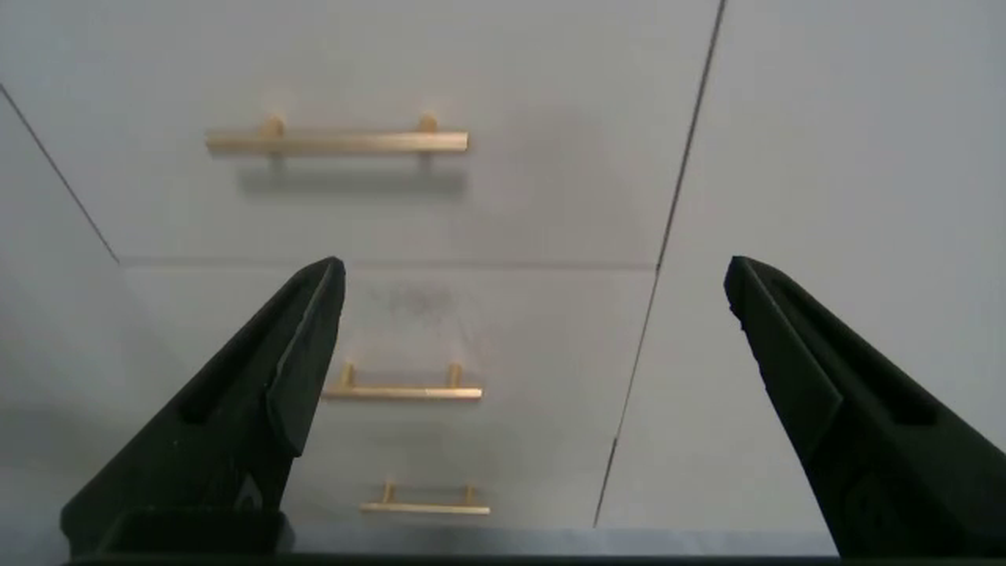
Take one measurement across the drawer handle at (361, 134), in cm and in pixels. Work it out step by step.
Real span ~ 13.7 cm
Edge pixels: (206, 136), (467, 134)
Span in the image = sqrt((467 - 206)**2 + (136 - 134)**2) = 261 px
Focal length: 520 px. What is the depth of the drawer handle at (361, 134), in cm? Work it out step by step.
Depth = focal length * real span / span in the image = 520 * 13.7 / 261 = 27.3 cm
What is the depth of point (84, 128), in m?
0.289
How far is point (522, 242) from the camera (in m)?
0.351
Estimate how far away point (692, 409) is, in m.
0.506
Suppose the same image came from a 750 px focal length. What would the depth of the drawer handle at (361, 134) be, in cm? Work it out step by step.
Depth = focal length * real span / span in the image = 750 * 13.7 / 261 = 39.4 cm
